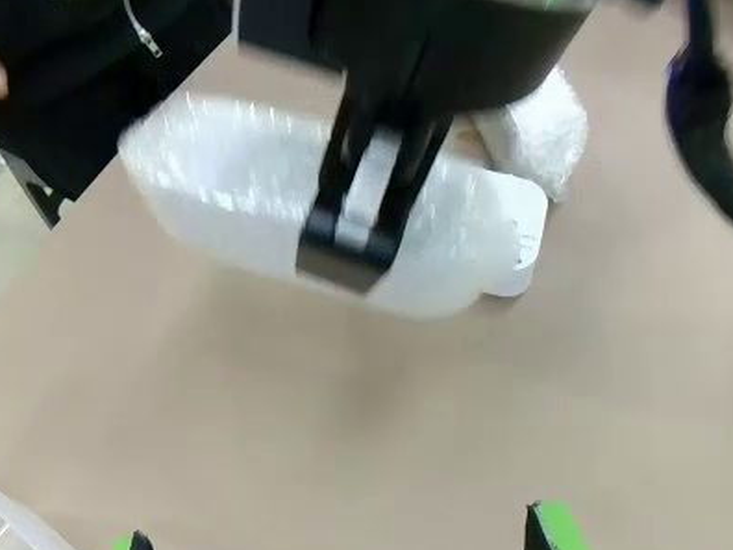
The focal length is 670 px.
### depth from camera for the spot at pixel column 47, row 99
59.5 centimeters

### need distance the spot at pixel column 439, row 515 to the spot at pixel column 37, row 317
33.7 centimeters

### Which is the closer of the two, the spot at pixel column 317, row 417 or the spot at pixel column 267, row 162?
the spot at pixel column 267, row 162

### In the actual world, the spot at pixel column 208, row 297 is how far from the spot at pixel column 267, row 162?
22.0 centimeters

### Less than 40 centimeters from the camera: is that where the spot at pixel column 169, row 254 is?
nope

